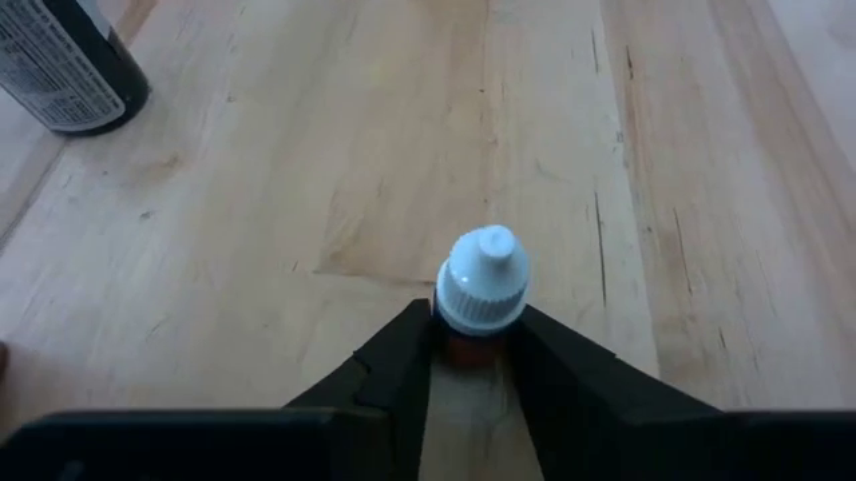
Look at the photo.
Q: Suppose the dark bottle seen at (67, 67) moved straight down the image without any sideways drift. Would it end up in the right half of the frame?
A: no
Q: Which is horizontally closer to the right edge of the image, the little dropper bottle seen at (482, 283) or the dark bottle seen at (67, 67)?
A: the little dropper bottle
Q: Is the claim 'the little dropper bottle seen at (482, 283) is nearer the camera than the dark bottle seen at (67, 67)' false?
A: no
